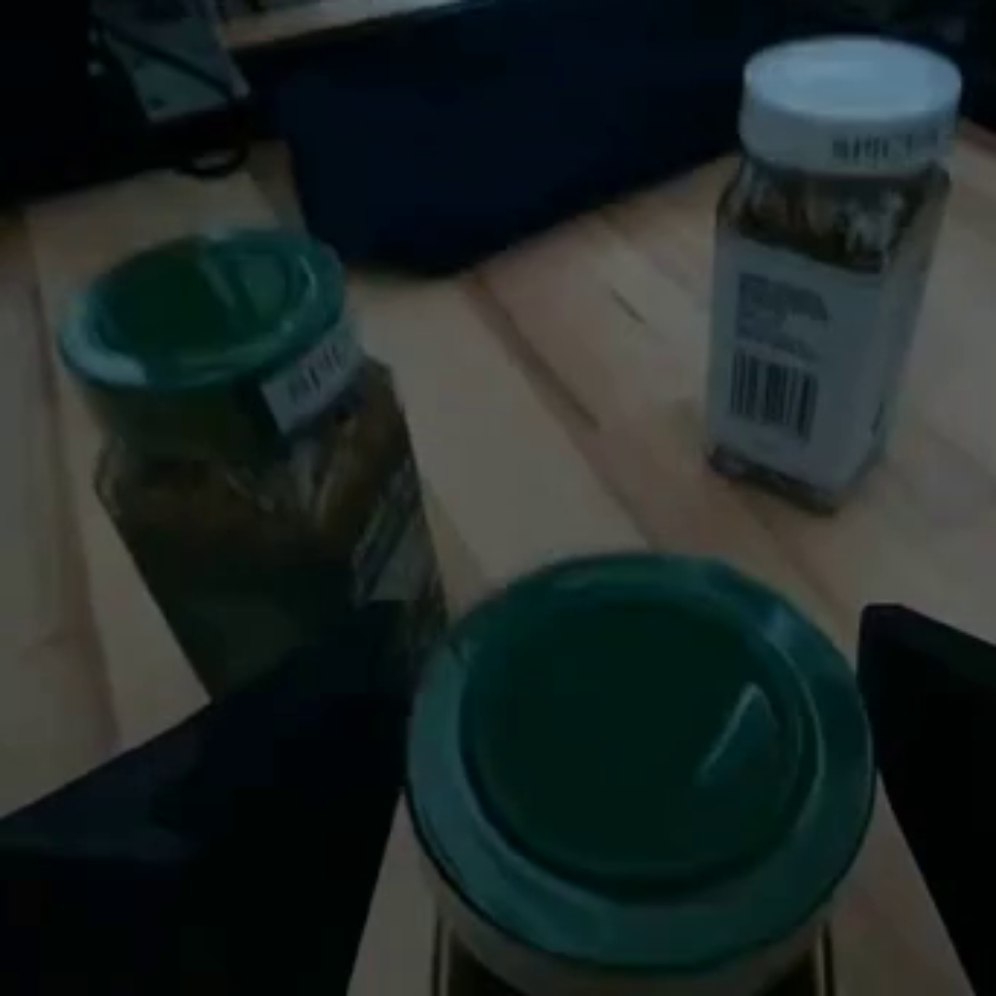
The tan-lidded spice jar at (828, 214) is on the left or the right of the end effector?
right
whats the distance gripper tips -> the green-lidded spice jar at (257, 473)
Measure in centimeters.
7.1cm
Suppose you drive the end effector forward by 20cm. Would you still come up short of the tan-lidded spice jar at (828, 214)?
no
